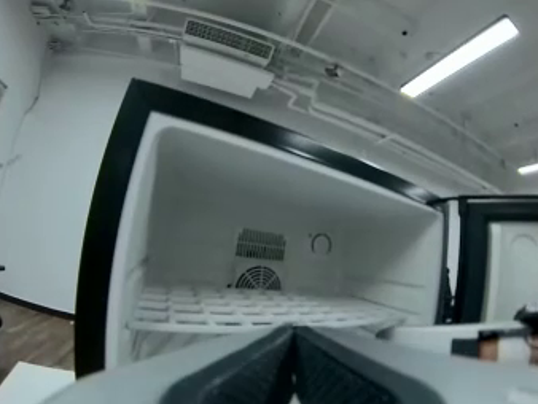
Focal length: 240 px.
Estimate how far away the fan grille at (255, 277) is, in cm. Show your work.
Actual size ≈ 6.8 cm
Edge pixels: (239, 277), (279, 277)
Size in the image = 279 - 239 = 40 px
Depth = focal length × actual size / size in the image = 240 × 6.8 / 40 = 40.8 cm
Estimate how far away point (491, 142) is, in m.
3.571
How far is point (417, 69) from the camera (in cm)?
256.1
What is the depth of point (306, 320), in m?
0.256
